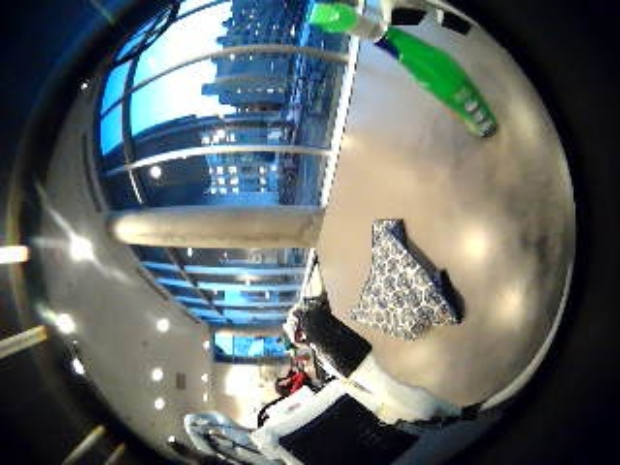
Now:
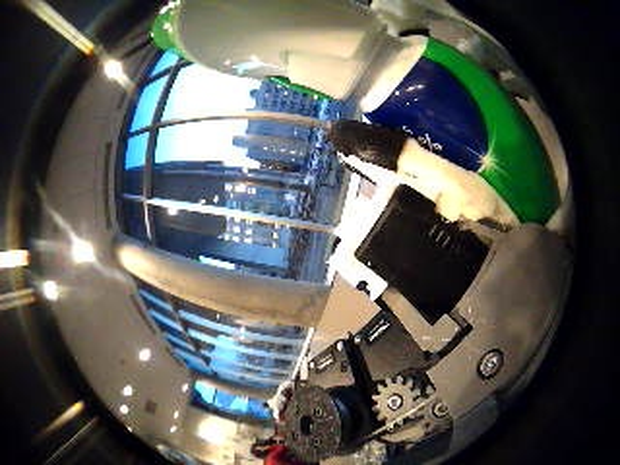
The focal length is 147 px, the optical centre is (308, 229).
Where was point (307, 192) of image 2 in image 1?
[291, 128]
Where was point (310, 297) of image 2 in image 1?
[308, 217]
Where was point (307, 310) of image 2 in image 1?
[307, 230]
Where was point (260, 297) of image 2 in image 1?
[261, 224]
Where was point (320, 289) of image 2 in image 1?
[317, 210]
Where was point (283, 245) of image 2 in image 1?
[273, 181]
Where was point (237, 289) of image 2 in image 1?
[237, 221]
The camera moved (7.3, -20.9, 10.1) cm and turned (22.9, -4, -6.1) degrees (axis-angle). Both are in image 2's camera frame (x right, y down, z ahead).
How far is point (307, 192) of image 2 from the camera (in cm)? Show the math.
In image 1: (291, 128)
Lens distortion: too large to triangulate
Depth by eye ≈ 398.5 cm
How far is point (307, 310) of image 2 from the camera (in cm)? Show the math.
In image 1: (307, 230)
Lens distortion: too large to triangulate
Depth by eye ≈ 154.0 cm
